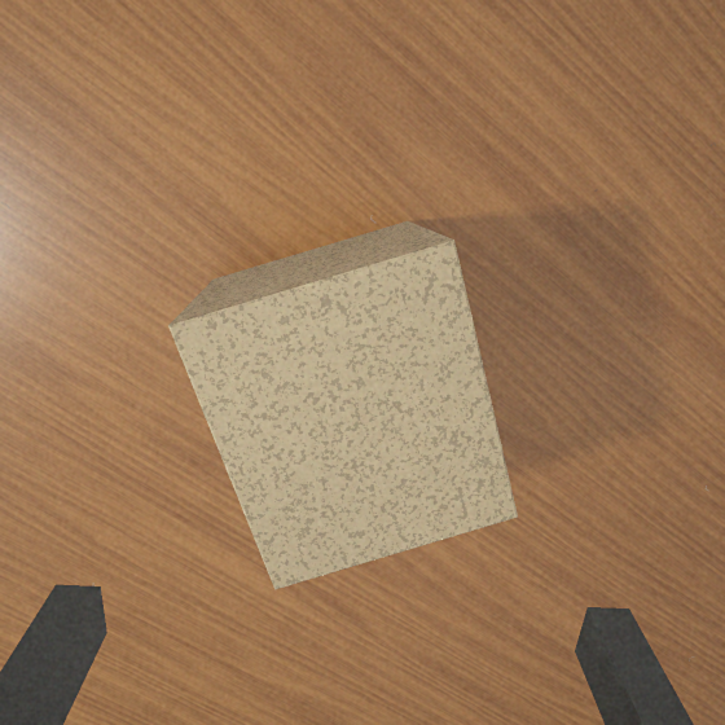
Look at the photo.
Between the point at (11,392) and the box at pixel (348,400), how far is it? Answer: Around 7.4 in
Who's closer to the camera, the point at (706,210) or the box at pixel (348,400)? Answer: The box at pixel (348,400)
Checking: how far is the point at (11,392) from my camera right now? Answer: Around 11.3 in
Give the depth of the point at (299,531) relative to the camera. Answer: Around 8.4 in
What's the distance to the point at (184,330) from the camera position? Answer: Around 7.4 in
